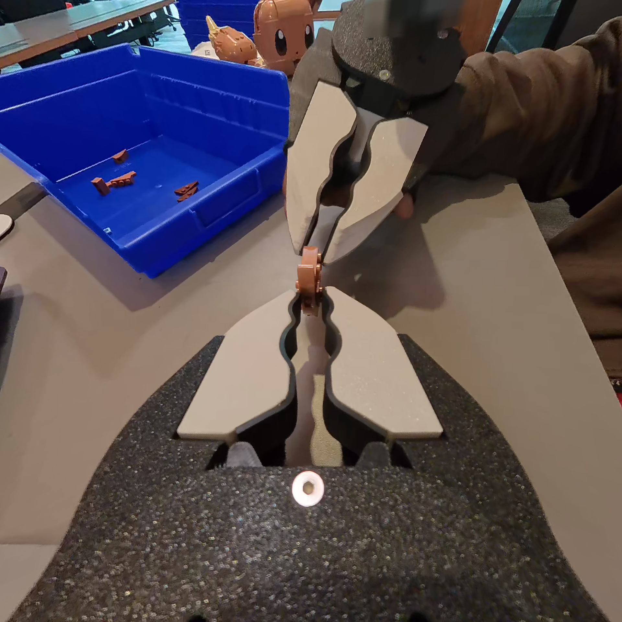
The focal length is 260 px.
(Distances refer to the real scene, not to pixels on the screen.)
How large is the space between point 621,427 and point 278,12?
0.47 metres

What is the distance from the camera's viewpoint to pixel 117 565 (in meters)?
0.04

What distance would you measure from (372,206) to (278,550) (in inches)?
5.49

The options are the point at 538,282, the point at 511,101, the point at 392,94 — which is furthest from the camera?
the point at 511,101

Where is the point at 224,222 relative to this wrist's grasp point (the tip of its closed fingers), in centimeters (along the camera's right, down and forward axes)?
(-8.4, -7.7, 11.1)

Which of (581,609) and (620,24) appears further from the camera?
(620,24)

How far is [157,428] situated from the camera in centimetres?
6.4

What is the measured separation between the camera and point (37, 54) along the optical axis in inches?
50.77

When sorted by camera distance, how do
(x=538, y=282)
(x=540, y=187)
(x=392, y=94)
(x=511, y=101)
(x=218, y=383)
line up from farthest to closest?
(x=540, y=187)
(x=511, y=101)
(x=538, y=282)
(x=392, y=94)
(x=218, y=383)

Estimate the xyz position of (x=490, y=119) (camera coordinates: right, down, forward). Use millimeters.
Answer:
(170, -181, 246)

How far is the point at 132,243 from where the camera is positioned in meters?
0.19

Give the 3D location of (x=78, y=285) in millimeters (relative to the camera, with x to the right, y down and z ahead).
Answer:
(-215, -23, 241)

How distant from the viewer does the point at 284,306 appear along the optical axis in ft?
0.36

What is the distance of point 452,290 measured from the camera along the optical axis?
21.6 centimetres

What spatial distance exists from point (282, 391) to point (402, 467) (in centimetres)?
3.5

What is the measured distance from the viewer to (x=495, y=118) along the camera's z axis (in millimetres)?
245

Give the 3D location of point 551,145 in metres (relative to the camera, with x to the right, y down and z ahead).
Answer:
(0.247, -0.170, 0.268)

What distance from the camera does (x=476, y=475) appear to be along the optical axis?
0.06 meters

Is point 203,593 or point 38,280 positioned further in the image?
point 38,280

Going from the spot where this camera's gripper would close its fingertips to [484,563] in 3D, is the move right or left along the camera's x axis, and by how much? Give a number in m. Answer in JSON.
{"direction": "right", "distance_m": 0.028}

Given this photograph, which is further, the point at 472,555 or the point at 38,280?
the point at 38,280

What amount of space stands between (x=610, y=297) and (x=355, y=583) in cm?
30.8

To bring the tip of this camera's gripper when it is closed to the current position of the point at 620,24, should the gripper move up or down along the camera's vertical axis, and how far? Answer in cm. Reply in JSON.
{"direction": "up", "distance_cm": 24.2}

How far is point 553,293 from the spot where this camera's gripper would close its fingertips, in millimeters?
206

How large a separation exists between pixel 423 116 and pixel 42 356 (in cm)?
30.8

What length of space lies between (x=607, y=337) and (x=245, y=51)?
549 millimetres

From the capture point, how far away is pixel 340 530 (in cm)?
4.4
